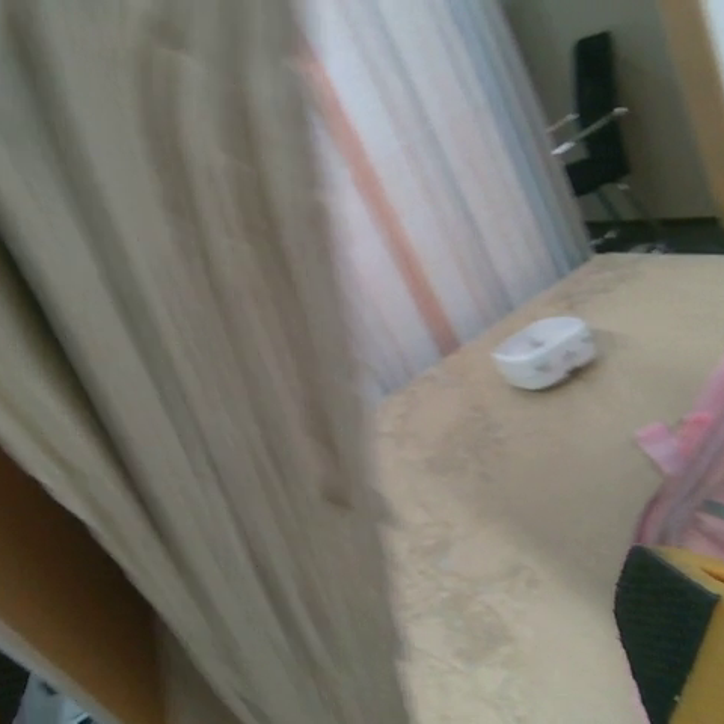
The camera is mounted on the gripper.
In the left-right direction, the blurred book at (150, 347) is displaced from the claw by 1.7 centimetres left.
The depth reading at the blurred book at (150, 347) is 5.5 centimetres.
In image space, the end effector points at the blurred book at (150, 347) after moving up.
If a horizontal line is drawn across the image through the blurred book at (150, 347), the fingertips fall below it.
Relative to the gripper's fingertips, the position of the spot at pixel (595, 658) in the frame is lower.
